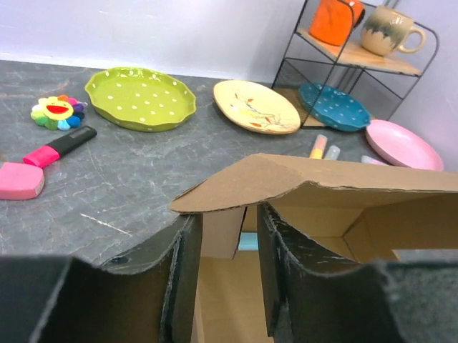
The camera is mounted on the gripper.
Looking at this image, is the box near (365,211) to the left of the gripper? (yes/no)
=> No
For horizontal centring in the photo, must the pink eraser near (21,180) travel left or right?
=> right
